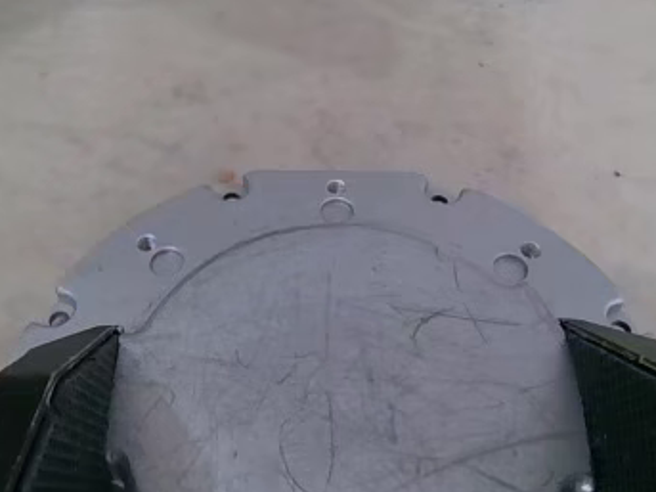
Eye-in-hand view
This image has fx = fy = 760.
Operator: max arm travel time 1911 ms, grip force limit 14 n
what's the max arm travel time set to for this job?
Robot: 1911 ms
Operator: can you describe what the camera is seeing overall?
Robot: a scratched grey metal plate with a rounded, notched edge and several holes fills the lower part of the view. black ridged gripper fingers poke in from the left and right corners. behind it is a pale, blotchy surface with a few small dark specks.
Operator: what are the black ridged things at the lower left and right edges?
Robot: the gripper's fingers
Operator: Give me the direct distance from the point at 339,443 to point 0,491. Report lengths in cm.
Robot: 4.2 centimeters or so.
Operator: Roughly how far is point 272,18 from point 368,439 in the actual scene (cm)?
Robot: approx 11.4 centimeters
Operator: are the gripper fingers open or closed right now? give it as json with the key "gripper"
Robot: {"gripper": "open"}
